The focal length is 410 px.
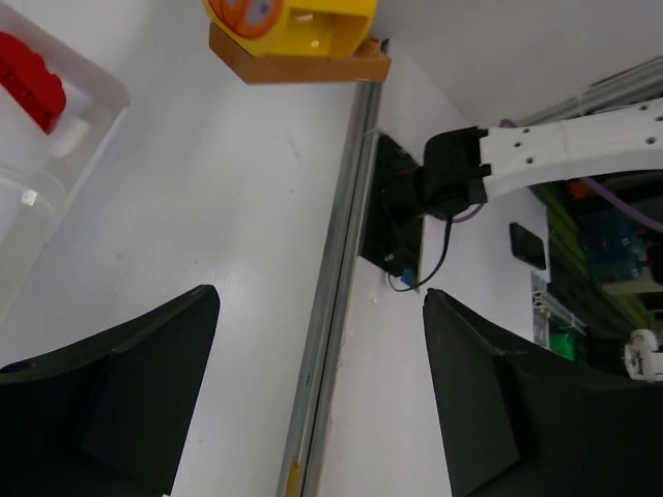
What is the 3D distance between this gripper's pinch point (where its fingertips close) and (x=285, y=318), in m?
0.270

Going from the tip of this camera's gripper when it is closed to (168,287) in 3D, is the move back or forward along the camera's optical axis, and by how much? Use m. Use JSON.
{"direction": "forward", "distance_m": 0.187}

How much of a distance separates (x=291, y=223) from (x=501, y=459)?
1.246 feet

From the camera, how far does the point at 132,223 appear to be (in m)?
0.327

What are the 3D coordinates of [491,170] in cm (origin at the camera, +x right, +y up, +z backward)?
(16.9, 8.6, -42.7)

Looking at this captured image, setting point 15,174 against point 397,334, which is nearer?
point 15,174

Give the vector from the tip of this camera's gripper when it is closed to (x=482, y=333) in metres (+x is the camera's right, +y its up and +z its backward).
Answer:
(0.042, -0.003, 0.052)

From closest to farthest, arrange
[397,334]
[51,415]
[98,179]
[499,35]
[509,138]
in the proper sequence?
1. [51,415]
2. [98,179]
3. [509,138]
4. [397,334]
5. [499,35]

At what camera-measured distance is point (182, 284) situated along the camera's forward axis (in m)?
0.346

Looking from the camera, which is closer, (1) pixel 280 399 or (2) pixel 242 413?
(2) pixel 242 413

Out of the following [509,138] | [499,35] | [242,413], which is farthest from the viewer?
[499,35]

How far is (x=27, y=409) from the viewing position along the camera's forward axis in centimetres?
5.9

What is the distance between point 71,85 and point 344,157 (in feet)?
1.004

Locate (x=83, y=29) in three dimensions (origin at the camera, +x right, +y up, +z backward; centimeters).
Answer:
(-20.4, 18.4, -33.1)

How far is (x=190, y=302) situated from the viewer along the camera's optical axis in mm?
124

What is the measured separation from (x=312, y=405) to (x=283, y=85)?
1.182ft

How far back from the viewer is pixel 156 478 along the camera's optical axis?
0.102 m

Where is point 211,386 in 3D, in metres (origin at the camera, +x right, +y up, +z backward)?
(-0.102, -0.114, -0.344)

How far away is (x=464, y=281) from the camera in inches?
26.00

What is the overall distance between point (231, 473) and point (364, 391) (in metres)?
0.169

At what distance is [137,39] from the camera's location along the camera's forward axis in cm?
36.2

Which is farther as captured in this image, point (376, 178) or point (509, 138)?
point (376, 178)

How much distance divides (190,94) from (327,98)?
19.9cm

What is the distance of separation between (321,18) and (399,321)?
437 mm

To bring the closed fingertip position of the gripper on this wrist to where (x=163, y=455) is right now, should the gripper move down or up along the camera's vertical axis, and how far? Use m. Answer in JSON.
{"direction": "down", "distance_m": 0.036}

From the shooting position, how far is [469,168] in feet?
1.437

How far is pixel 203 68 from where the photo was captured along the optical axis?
1.331ft
